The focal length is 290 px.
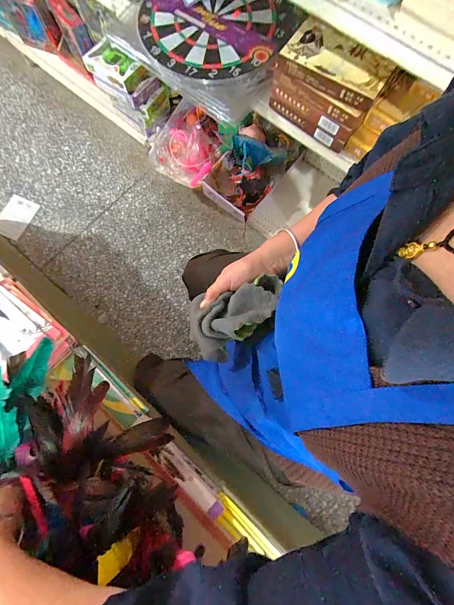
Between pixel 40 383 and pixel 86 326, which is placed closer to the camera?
pixel 40 383

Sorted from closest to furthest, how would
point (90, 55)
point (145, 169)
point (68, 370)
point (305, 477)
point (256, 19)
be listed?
1. point (305, 477)
2. point (68, 370)
3. point (256, 19)
4. point (90, 55)
5. point (145, 169)

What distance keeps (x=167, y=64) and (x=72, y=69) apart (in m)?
0.873

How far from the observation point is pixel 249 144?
993 mm

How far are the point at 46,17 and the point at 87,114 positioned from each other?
0.336 m

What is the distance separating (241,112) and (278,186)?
17.20 inches

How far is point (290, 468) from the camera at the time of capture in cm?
45.6

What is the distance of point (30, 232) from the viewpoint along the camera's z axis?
47.15 inches

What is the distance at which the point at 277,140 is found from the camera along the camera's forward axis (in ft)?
3.245

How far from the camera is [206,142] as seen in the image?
3.582ft

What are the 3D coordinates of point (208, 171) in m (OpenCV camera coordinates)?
(-0.069, -0.478, 1.072)

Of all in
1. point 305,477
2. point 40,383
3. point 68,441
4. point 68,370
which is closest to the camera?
point 68,441

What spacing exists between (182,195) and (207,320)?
40.93 inches

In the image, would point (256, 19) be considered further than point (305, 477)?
Yes

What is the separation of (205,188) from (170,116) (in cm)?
36.9

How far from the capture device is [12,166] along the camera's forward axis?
128.6cm

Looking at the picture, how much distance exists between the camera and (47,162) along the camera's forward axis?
1297 millimetres

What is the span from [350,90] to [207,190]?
2.074ft

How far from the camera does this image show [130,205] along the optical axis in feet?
4.224

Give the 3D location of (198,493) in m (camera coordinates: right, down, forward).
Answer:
(-0.047, 0.312, 0.478)

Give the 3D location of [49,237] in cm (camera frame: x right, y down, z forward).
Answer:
(-72.5, -26.5, 119.8)

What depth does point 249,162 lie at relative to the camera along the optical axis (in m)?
1.044

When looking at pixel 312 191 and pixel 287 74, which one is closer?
pixel 287 74
